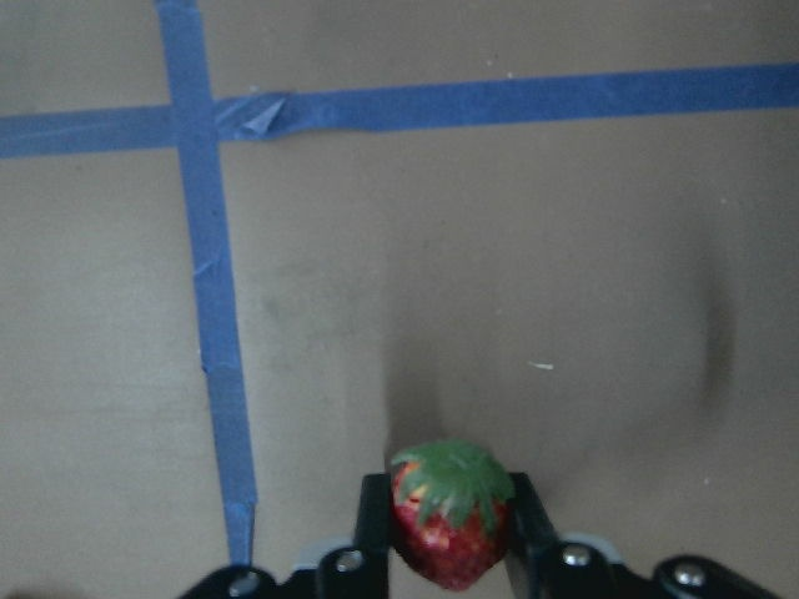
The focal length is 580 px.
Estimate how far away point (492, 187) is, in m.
0.16
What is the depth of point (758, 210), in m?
0.16
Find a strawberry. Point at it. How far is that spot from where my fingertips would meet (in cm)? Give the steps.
Where the fingertips would meet: pixel (445, 510), depth ≈ 16.0 cm
Strawberry: pixel (451, 489), depth ≈ 13.8 cm
Forward = object depth - fingertip depth = 13.8 - 16.0 = -2.2 cm
Right of the fingertips ≈ 0.0 cm
Down from the fingertips ≈ -1.3 cm
Straight-line distance = √(forward² + right² + down²) = √((-2.2)² + 0.0² + (-1.3)²) = 2.6 cm
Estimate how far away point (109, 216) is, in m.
0.16
